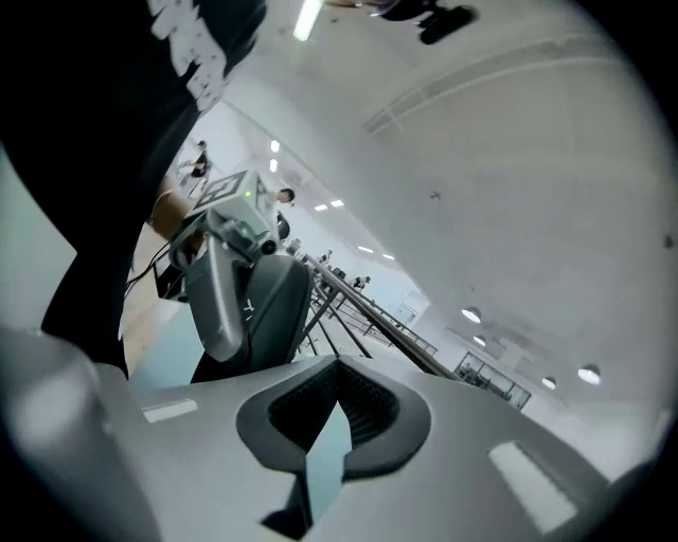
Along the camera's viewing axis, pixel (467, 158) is 1.690 m out.
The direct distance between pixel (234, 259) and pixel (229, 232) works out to 0.028 m.
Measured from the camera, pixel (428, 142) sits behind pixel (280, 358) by 1.778 m.
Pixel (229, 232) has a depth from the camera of 0.132 m.
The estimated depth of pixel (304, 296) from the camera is 0.140 m.
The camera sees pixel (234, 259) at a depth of 0.131 m.
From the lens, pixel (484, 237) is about 2.545 m away.
